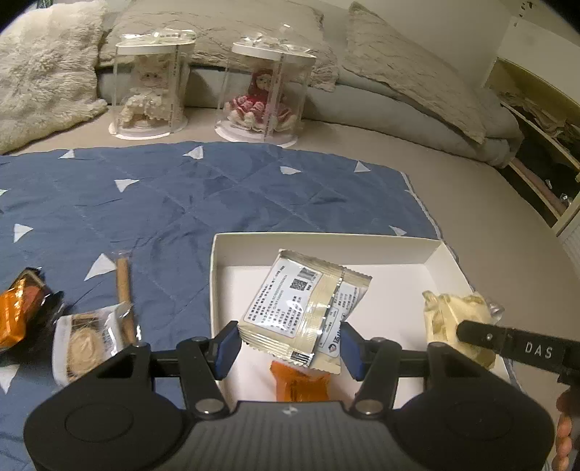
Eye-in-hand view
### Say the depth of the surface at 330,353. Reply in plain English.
I'd estimate 139 mm.

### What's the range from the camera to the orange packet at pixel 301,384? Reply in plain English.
Approximately 210 mm.

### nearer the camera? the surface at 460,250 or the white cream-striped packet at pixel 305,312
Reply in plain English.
The closer one is the white cream-striped packet at pixel 305,312.

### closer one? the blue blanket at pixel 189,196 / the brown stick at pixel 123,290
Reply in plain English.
The brown stick is nearer the lens.

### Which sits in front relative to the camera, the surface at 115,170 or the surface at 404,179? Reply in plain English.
The surface at 115,170 is the nearer one.

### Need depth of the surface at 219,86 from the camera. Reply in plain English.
That's 594 mm.

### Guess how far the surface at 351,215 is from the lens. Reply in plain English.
I'd estimate 423 mm.

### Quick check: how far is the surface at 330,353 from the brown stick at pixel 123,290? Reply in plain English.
My estimate is 226 mm.

